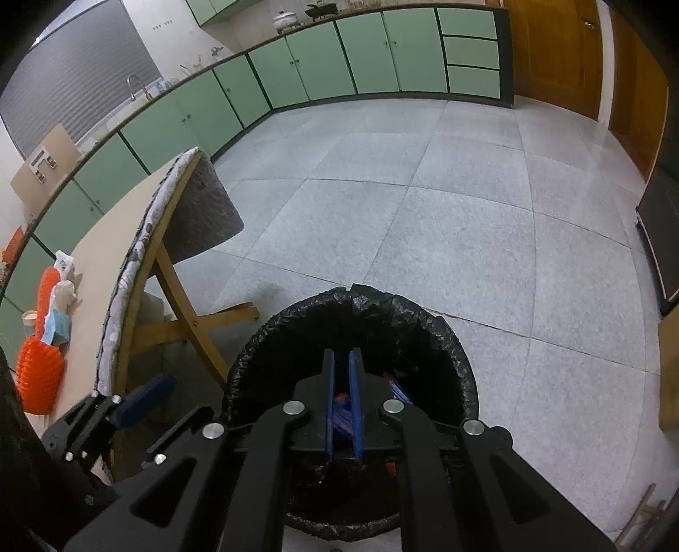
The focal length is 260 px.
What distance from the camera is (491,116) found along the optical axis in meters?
1.165

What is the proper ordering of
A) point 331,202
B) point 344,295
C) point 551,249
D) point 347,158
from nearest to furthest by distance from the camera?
1. point 344,295
2. point 551,249
3. point 331,202
4. point 347,158

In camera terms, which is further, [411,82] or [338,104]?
[338,104]

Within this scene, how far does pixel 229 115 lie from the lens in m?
1.721

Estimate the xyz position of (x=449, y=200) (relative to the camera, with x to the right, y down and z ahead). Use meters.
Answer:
(0.397, -0.322, 0.848)

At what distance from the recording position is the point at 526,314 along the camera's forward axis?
562mm

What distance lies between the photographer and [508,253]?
669 mm

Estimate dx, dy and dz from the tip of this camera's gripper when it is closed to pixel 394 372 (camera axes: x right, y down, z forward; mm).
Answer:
(93, 107, 299)

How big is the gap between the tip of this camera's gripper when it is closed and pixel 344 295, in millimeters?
248

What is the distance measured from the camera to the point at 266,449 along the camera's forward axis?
0.215 ft

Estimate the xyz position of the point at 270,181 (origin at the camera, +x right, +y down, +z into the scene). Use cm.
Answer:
(-37.1, -57.3, 126.7)

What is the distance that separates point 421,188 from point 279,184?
69.5 cm

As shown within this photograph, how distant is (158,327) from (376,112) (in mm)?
1782

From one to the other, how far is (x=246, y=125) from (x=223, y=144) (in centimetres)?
33.5

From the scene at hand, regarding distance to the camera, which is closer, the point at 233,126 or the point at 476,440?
the point at 476,440

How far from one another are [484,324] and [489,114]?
58.25 inches

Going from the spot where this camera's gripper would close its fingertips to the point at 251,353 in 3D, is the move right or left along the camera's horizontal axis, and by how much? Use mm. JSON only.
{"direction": "left", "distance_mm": 136}

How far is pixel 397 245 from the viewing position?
80.0cm

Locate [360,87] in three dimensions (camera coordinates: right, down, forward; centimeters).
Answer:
(15.9, -159.0, 160.4)

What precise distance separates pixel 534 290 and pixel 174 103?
2323mm

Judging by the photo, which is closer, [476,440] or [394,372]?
[476,440]

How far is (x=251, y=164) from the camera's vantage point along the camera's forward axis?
149.1cm

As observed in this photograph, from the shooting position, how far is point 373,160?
111.1cm

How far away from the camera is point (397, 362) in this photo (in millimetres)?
393

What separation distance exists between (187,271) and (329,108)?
5.533ft

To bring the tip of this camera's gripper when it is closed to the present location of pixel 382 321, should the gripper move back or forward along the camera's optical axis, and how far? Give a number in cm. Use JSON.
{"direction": "forward", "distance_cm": 22.2}

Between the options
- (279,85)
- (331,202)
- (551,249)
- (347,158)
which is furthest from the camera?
(279,85)
